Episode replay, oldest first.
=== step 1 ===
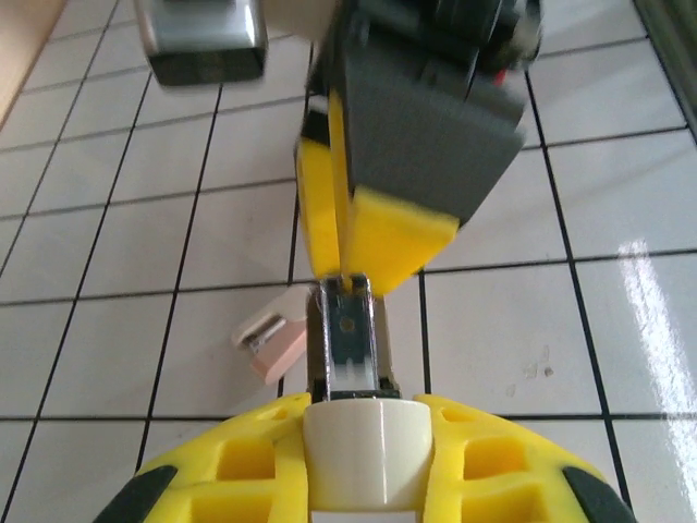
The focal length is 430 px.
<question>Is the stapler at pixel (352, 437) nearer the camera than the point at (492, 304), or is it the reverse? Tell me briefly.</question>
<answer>The stapler at pixel (352, 437), I think.</answer>
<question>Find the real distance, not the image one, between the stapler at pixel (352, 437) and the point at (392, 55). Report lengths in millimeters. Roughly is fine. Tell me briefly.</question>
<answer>I'd say 105 mm.</answer>
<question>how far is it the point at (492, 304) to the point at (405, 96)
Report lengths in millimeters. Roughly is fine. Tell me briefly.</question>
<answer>~203 mm</answer>
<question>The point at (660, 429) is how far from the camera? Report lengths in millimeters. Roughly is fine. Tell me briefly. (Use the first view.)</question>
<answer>Around 235 mm.</answer>
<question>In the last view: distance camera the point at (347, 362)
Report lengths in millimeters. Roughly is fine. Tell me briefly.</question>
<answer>Somewhere near 83 mm.</answer>
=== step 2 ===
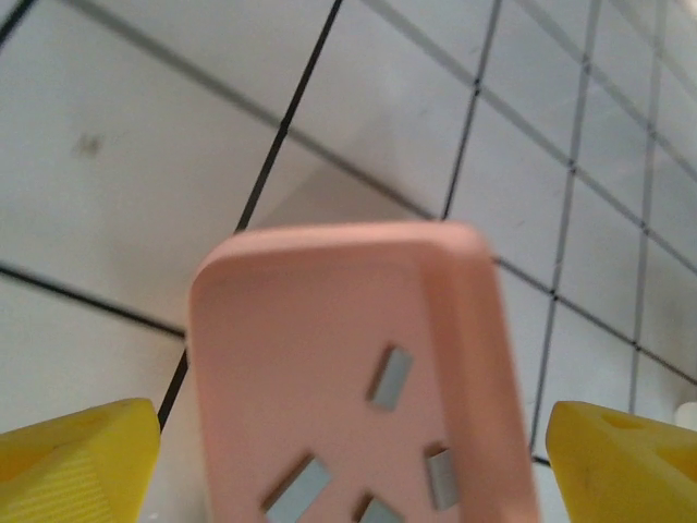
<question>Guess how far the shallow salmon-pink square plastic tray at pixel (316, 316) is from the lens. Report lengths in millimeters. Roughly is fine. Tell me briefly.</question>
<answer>Its depth is about 187 mm.</answer>
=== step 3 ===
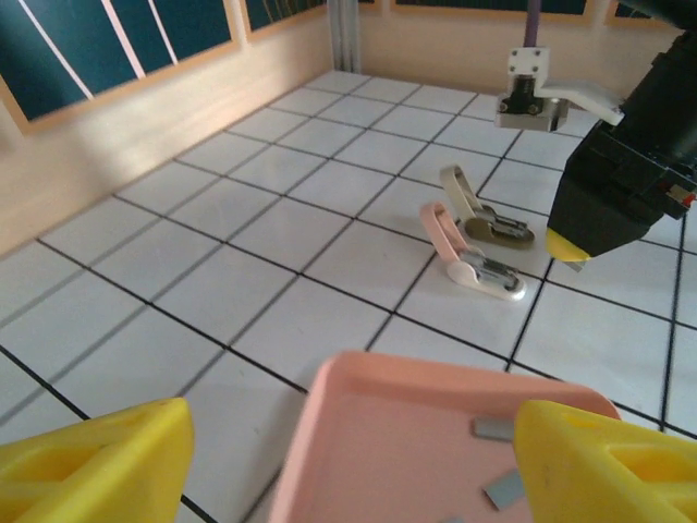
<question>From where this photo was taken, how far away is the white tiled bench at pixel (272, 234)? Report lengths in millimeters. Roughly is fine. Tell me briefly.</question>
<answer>Roughly 460 mm from the viewpoint.</answer>
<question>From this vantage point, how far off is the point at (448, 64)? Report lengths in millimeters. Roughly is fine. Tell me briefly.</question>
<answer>The camera is 772 mm from the point at (448, 64).</answer>
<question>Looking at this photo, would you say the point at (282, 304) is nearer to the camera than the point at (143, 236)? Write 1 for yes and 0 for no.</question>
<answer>1</answer>
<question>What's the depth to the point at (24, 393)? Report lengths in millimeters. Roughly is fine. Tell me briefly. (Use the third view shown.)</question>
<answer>The point at (24, 393) sits about 331 mm away.</answer>
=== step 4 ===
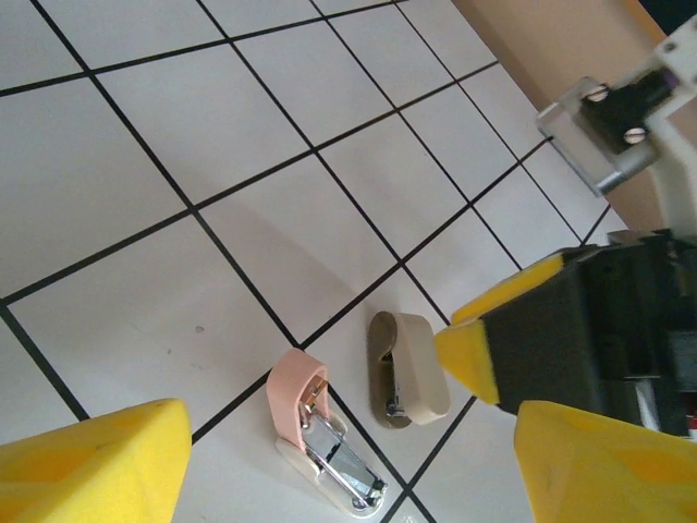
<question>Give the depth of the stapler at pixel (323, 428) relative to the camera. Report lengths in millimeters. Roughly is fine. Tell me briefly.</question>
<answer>Close to 212 mm.</answer>
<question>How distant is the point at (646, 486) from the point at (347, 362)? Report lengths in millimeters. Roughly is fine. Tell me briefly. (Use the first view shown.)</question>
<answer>The distance is about 235 mm.</answer>
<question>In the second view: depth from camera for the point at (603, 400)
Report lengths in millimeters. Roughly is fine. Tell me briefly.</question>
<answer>The point at (603, 400) sits about 287 mm away.</answer>
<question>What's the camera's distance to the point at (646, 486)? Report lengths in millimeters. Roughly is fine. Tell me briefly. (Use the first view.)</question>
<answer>About 226 mm.</answer>
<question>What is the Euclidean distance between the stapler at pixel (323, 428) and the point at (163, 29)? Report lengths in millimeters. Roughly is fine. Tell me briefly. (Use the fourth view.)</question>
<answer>Looks like 270 mm.</answer>
